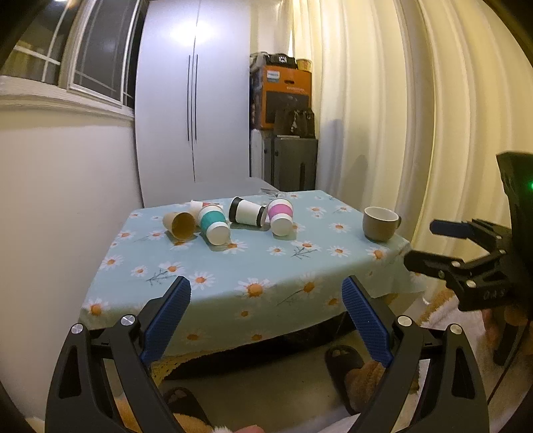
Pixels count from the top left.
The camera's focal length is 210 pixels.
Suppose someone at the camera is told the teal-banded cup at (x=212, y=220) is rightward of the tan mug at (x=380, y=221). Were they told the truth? no
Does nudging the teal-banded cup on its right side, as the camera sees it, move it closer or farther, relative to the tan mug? farther
